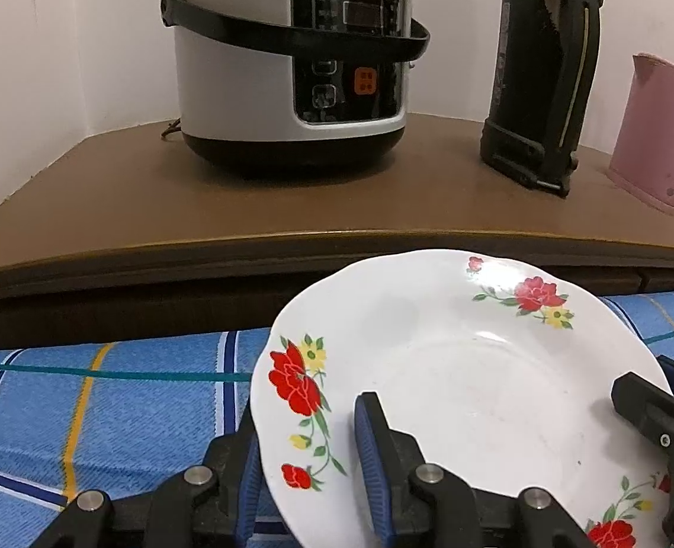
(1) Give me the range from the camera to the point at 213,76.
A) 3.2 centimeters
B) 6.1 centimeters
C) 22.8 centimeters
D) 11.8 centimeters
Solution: C)
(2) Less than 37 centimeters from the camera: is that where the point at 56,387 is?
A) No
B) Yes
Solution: B)
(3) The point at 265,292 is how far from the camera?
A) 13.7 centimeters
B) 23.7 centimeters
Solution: B)
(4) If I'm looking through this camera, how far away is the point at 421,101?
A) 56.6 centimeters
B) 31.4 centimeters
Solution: A)
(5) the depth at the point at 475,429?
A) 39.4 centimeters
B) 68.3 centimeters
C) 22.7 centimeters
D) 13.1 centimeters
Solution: D)
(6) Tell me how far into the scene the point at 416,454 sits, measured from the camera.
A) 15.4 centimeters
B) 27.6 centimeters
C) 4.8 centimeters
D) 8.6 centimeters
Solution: D)
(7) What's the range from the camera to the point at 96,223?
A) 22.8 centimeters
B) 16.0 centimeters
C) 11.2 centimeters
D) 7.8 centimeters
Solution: A)
